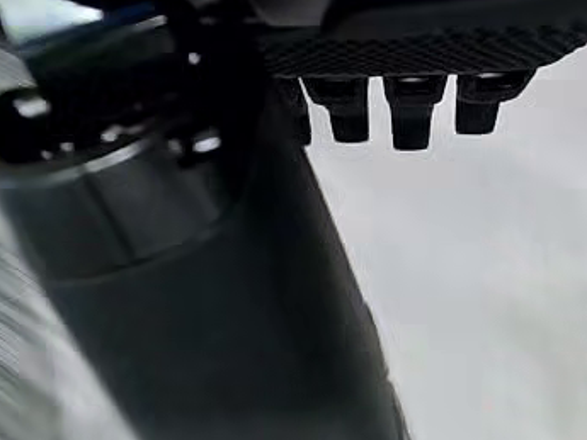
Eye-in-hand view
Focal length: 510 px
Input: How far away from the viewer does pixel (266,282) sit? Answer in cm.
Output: It's about 6.2 cm away.
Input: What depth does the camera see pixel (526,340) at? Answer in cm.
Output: Its depth is about 55.1 cm.
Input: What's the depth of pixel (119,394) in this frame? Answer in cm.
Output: About 6.9 cm from the camera.
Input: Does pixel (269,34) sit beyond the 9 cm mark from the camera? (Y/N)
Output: N
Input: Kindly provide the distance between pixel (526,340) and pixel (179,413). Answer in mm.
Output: roughly 568 mm
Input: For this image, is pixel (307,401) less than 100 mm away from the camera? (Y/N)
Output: Y
